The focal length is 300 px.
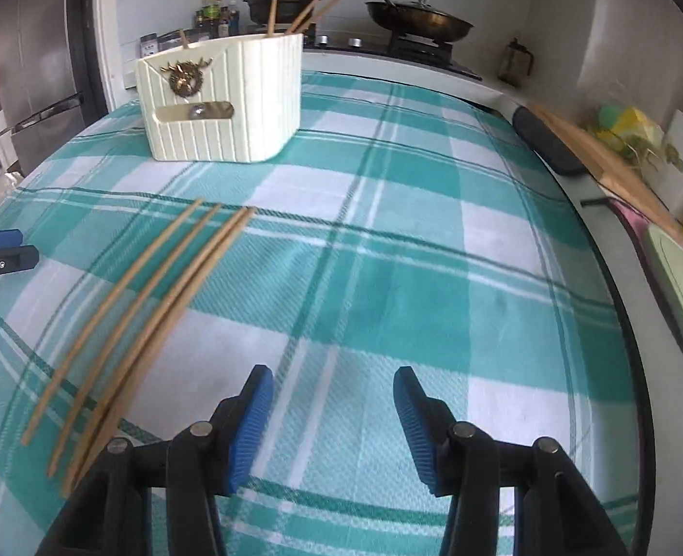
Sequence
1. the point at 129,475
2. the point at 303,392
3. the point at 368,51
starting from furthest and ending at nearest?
the point at 368,51
the point at 303,392
the point at 129,475

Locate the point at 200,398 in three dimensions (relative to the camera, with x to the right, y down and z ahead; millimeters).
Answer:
(-70, 59, 127)

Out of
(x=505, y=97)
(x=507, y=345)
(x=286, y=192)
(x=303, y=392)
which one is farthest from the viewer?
(x=505, y=97)

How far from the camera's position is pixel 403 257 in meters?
0.202

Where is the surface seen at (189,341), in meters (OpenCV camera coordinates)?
(-0.083, 0.034, 0.146)

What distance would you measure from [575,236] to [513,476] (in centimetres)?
31.1

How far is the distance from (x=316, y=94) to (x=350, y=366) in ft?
1.575

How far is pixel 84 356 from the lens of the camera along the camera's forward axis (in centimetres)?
12.7

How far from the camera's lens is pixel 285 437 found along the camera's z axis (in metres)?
0.121

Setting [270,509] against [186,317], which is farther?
[186,317]

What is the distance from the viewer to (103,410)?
107 mm

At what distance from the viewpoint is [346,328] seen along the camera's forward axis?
16.1cm

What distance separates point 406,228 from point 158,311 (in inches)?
7.18

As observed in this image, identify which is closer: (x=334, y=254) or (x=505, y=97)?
(x=334, y=254)

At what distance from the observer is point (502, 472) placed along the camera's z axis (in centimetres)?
6.0

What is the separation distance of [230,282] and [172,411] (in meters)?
0.085

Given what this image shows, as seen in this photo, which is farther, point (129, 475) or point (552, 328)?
point (552, 328)

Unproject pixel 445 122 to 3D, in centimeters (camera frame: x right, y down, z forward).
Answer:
(17.2, -25.6, 41.9)

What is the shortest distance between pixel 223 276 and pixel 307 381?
8.6 centimetres

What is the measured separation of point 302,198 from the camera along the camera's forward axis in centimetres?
23.6

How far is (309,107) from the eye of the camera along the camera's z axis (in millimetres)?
398

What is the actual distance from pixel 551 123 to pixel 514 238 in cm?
29.5

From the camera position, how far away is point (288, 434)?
0.122 m
